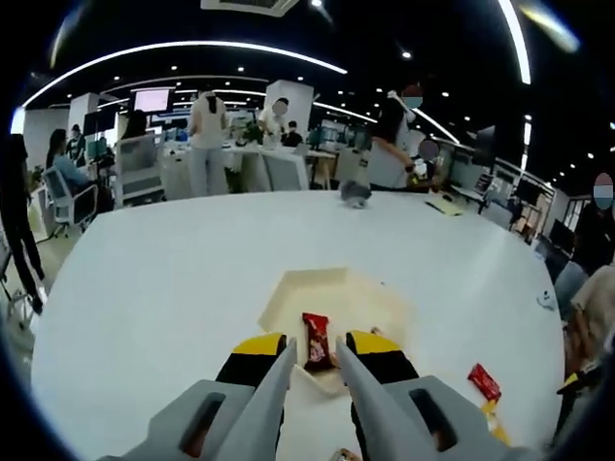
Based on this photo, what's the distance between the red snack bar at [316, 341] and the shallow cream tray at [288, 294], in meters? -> 0.093 meters.
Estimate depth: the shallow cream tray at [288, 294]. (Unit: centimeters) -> 30.0 centimeters.
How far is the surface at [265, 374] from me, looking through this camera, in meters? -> 0.065 meters.
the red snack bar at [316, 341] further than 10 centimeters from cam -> Yes.
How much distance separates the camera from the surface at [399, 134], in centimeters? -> 109.4 centimeters.
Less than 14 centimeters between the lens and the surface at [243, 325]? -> No.
